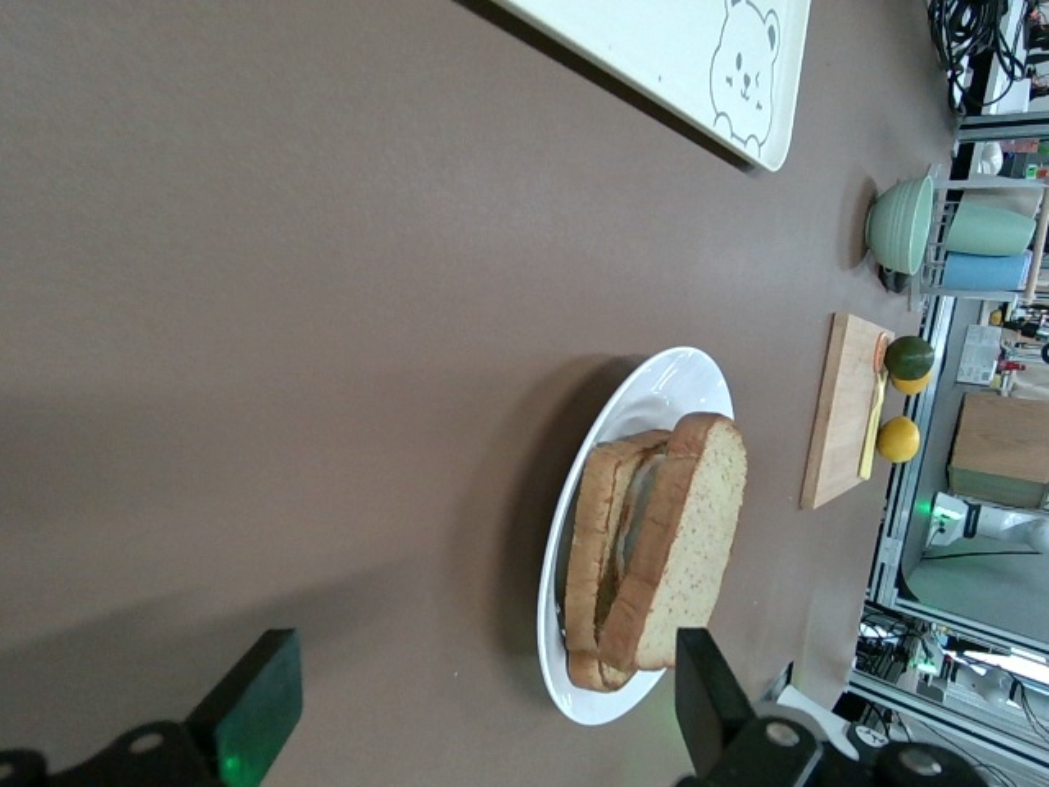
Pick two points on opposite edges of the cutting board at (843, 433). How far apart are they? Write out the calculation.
Actual span ≈ 23.1 cm
Edges: (831, 499), (864, 320)
Span in pixels = √((864 − 831)² + (499 − 320)²) = 182 px
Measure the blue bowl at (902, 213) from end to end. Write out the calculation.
Actual span ≈ 10.3 cm
Edges: (899, 184), (899, 271)
Span in pixels = 271 − 184 = 87 px
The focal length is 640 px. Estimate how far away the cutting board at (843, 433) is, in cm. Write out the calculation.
Distance from the camera = focal length × actual span ÷ span in pixels = 640 × 23.1 ÷ 182 = 81.2 cm
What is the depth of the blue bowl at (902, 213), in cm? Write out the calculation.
Distance from the camera = focal length × actual span ÷ span in pixels = 640 × 10.3 ÷ 87 = 75.8 cm
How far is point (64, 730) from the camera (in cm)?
16.8
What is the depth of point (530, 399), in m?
0.30
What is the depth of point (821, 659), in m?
1.05
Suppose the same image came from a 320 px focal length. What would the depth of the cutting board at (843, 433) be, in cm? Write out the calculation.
Distance from the camera = focal length × actual span ÷ span in pixels = 320 × 23.1 ÷ 182 = 40.6 cm
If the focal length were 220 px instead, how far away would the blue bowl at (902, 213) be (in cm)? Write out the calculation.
Distance from the camera = focal length × actual span ÷ span in pixels = 220 × 10.3 ÷ 87 = 26.0 cm
